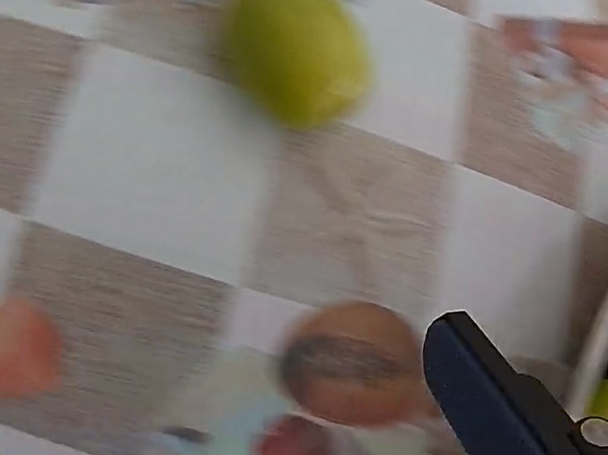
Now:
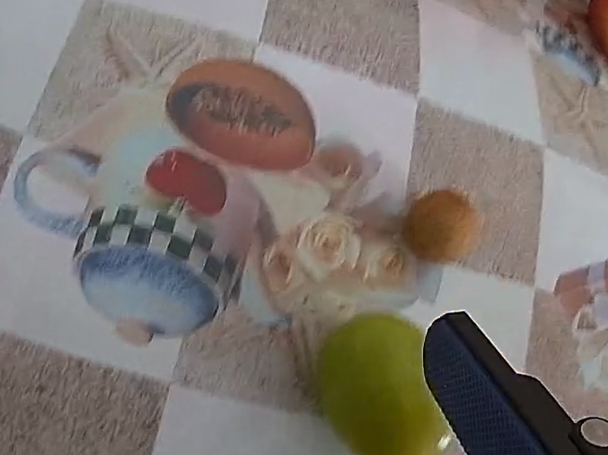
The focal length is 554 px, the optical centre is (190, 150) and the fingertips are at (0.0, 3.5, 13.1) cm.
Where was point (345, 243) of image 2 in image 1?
out of view
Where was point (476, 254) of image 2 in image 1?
out of view
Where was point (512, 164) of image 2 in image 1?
out of view
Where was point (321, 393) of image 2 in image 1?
[236, 58]
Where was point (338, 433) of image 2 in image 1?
[248, 96]
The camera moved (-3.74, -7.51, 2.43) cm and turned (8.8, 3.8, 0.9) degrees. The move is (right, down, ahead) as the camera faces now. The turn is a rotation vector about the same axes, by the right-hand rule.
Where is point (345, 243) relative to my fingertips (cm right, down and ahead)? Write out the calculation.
Same point in image 1: out of view, so can't triangulate
Estimated depth ≈ 17.5 cm
Right of the camera ≈ 5.1 cm
Down from the camera ≈ 3.0 cm
Offset = (right, down, depth) − fingertips = (5.1, 3.0, 17.5) − (0.0, 3.5, 13.1) = (5.1, -0.5, 4.4) cm
If I closed now, would that point be between the fingertips? no
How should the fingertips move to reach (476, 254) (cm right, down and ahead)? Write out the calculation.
Same point in image 1: out of view, so can't triangulate
Estimated depth ≈ 18.0 cm
Right of the camera ≈ 10.4 cm
Down from the camera ≈ 3.8 cm
Offset = (right, down, depth) − fingertips = (10.4, 3.8, 18.0) − (0.0, 3.5, 13.1) = (10.4, 0.3, 4.9) cm
If I closed now, would that point be between the fingertips? no
